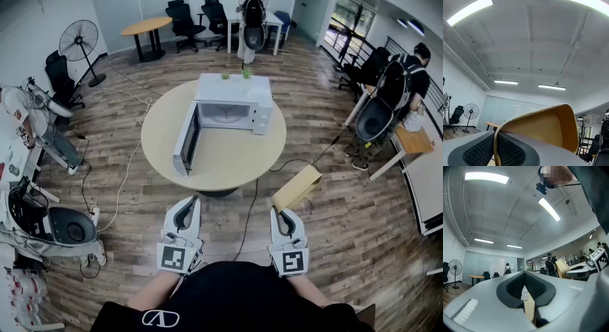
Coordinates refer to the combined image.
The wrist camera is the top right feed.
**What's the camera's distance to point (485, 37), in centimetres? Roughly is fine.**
253 centimetres

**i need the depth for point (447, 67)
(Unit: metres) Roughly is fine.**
1.99 metres

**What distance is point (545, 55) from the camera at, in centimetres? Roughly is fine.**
323 centimetres

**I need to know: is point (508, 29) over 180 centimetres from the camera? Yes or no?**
Yes

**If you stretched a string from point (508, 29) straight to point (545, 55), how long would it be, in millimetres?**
1750 millimetres

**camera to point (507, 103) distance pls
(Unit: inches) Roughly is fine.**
172 inches

